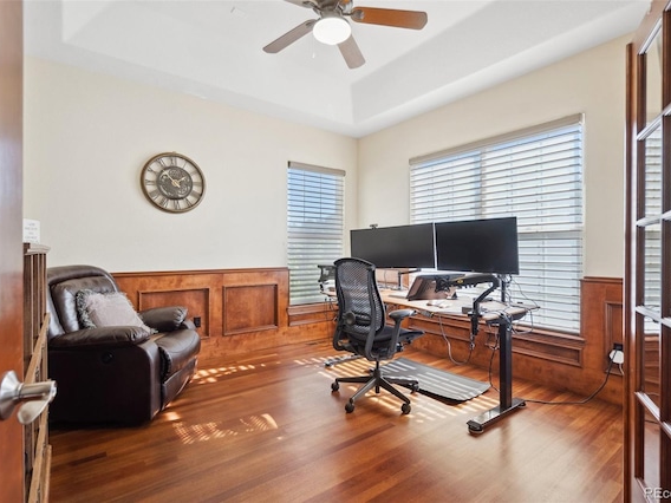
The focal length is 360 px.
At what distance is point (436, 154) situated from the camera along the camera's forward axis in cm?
390

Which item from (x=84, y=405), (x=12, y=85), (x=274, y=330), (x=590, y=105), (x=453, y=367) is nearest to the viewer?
(x=12, y=85)

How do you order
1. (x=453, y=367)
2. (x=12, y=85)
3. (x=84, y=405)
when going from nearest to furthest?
(x=12, y=85) → (x=84, y=405) → (x=453, y=367)

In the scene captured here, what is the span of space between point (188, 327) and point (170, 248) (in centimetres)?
90

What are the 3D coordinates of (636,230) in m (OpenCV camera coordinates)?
(0.98, -0.07, 1.16)

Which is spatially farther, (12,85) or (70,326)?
(70,326)

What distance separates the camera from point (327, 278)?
13.6ft

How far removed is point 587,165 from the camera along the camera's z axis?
2.77 m

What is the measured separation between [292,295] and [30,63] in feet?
10.3

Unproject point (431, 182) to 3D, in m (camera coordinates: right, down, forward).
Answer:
(1.07, -0.77, 4.01)

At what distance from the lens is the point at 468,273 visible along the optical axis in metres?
2.88

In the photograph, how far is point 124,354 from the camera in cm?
229

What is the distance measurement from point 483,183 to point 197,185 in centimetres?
284

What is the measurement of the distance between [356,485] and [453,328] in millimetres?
2263

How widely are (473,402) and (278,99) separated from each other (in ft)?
10.9

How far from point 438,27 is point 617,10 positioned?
131 cm

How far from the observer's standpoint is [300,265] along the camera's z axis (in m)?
4.47

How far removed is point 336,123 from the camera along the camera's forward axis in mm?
4336

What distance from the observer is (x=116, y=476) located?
6.02 ft

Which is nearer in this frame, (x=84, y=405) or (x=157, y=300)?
(x=84, y=405)

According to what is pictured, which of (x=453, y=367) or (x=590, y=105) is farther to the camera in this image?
(x=453, y=367)

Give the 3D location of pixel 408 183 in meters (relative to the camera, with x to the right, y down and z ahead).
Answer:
(0.86, -0.80, 4.26)

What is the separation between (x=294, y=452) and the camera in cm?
203
